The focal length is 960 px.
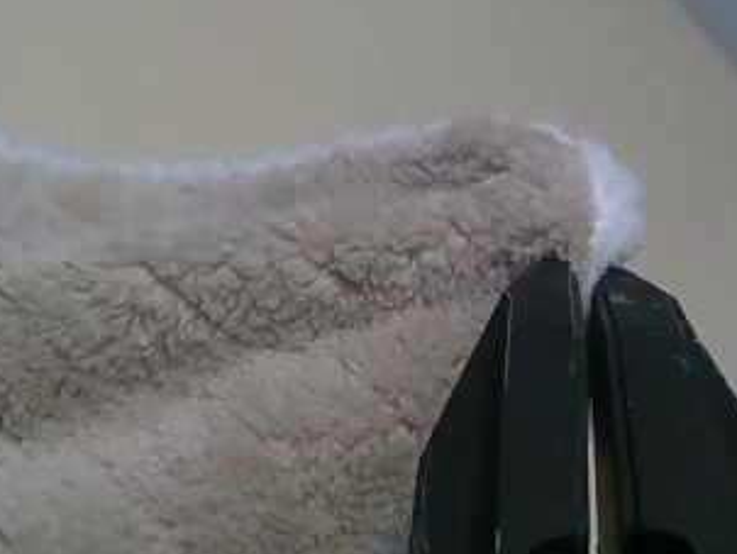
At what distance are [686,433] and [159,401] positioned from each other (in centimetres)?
8.7

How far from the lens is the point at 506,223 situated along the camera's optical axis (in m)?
0.135

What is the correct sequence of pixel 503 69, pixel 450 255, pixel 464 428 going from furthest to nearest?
pixel 503 69 > pixel 450 255 > pixel 464 428

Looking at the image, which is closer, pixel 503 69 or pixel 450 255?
pixel 450 255

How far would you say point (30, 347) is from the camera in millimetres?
151

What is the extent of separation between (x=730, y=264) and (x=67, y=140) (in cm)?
49.9

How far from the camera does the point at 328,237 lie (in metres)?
0.143

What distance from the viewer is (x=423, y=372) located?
0.460ft

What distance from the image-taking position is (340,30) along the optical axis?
0.539 metres

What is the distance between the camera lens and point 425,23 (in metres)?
0.621

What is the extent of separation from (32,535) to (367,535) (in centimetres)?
4.8

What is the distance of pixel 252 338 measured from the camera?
149 millimetres

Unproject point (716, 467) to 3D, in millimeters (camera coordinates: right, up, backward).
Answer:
(32, -17, -85)

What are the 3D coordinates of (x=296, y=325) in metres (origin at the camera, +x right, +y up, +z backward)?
(-0.010, -0.007, -0.148)

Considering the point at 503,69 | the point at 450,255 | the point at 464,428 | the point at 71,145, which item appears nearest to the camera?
the point at 464,428

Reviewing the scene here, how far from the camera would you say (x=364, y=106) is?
49.6 centimetres

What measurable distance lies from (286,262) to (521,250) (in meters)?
0.035

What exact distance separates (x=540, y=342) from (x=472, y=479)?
0.021m

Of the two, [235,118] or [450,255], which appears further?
[235,118]

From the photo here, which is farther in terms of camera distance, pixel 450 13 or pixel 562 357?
pixel 450 13

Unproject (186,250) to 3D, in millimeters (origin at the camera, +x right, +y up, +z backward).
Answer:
(-27, 4, -146)

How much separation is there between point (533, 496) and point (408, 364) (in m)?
0.056

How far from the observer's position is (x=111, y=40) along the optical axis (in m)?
0.401
